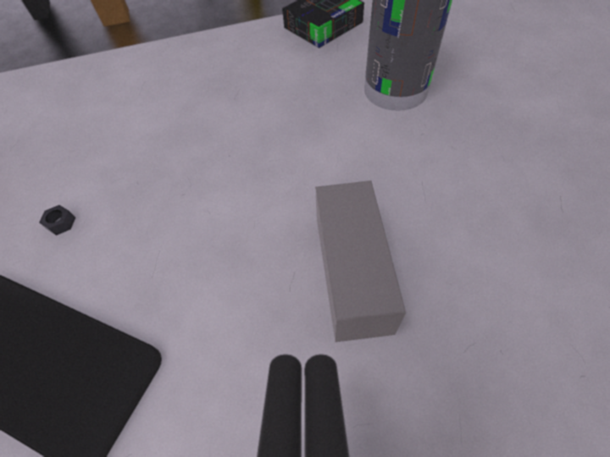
> How far is the block located at [357, 262] from the end effector fingertips?
0.096 m
> Which is closer to the gripper's jaws: the nut, or the box located at [322, 19]?
the nut
> Are my finger tips less than 0.07 m off from the phone?
nope
> Could you estimate how far the surface at [374, 54] is from the camera?
0.314 m
> How far ahead of the fingertips is the surface at [304, 3], measured along the gripper's pointing direction?
0.345 m
> Work out how the tool tip must move in its own frame to touch the surface at [605, 167].
right: 0.237 m, up: 0.048 m and forward: 0.184 m
